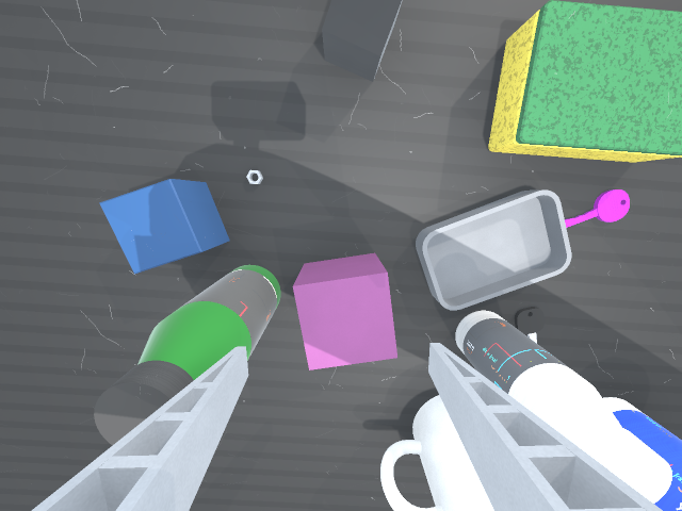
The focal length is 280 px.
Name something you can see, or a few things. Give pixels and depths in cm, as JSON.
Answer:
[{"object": "nut", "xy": [250, 179], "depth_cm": 20.2}, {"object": "block", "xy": [358, 34], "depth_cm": 15.5}, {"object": "bottle", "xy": [190, 347], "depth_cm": 11.6}, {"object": "tray", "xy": [494, 248], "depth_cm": 21.6}, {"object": "cube", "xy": [345, 311], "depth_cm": 16.8}, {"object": "mug", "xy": [438, 462], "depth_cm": 20.1}]

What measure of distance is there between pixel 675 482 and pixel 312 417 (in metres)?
0.257

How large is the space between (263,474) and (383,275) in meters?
0.243

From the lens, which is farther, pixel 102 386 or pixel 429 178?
pixel 102 386

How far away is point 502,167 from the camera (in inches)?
8.10

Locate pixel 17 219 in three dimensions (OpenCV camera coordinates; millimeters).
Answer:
(-247, -27, 210)

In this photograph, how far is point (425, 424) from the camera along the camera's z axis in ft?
0.763

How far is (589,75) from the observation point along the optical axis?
0.159m

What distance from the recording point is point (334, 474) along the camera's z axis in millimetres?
264

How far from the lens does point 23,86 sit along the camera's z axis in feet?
0.628

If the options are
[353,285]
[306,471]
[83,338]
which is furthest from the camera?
[306,471]

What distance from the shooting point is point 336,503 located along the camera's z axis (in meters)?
0.271

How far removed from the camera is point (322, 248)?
21.7 centimetres

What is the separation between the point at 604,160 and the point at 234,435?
14.96 inches

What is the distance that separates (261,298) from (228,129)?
0.407 ft

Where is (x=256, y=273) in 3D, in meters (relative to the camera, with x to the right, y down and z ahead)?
(-0.063, 0.013, 0.203)

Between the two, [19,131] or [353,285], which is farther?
[19,131]

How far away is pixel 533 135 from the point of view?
0.165 metres
